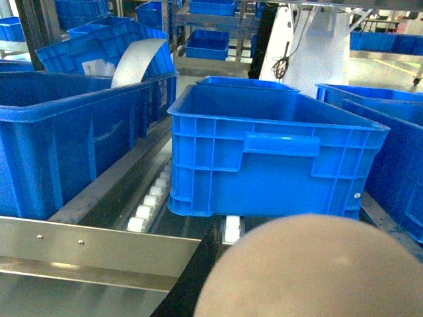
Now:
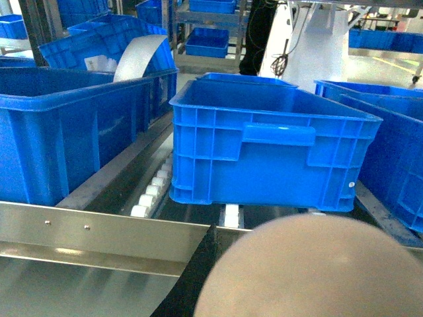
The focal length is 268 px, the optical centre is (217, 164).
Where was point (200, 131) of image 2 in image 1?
[200, 140]
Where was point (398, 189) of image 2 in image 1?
[406, 199]
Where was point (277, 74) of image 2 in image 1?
[278, 77]
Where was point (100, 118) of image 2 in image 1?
[96, 126]
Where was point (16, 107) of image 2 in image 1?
[5, 118]
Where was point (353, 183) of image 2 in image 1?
[358, 194]
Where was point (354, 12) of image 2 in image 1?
[355, 15]
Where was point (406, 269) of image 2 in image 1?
on the gripper
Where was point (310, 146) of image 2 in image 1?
[314, 156]
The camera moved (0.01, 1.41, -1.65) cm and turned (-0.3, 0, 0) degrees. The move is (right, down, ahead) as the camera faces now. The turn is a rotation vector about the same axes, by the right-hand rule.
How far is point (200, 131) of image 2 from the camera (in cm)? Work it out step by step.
Match in image 1: (200, 140)
Lens distortion: small
Corrected for the turn = (200, 140) rotated by (0.3, 0, 0) degrees = (200, 139)
Disparity in y = 139 - 131 = 8 px, too small to triangulate
Depth ≈ 39.1 cm
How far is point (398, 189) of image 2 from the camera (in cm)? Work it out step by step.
Match in image 1: (406, 199)
Lens distortion: small
Corrected for the turn = (406, 199) rotated by (0.3, 0, 0) degrees = (406, 198)
Disparity in y = 198 - 189 = 9 px, too small to triangulate
Depth ≈ 45.5 cm
